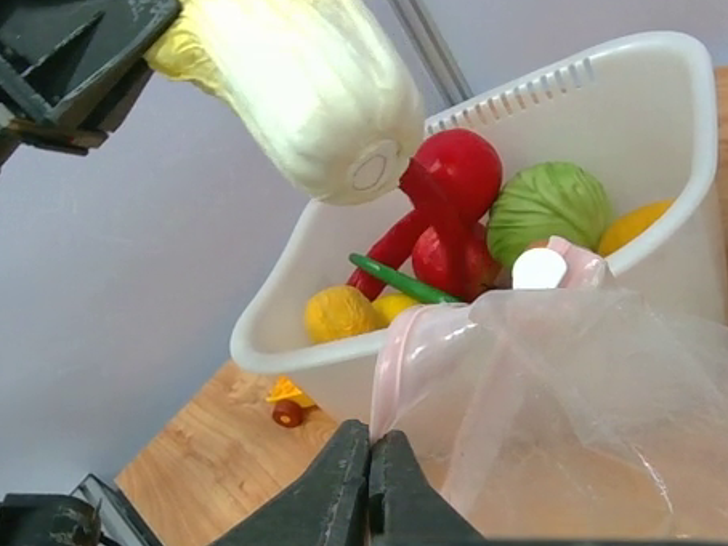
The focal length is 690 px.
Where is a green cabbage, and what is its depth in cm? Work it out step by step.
Location: (550, 204)
Opposite edges: (487, 225), (606, 196)
Size in the image = √((606 − 487)² + (225 − 196)²) = 122 px
Real size ≈ 9.4 cm
Distance = focal length × real size / size in the image = 690 × 9.4 / 122 = 53.2 cm
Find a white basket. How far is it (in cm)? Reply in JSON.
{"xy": [613, 111], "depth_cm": 52.5}
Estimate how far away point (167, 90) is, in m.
0.78
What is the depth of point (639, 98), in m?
0.51
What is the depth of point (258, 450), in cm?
66.4
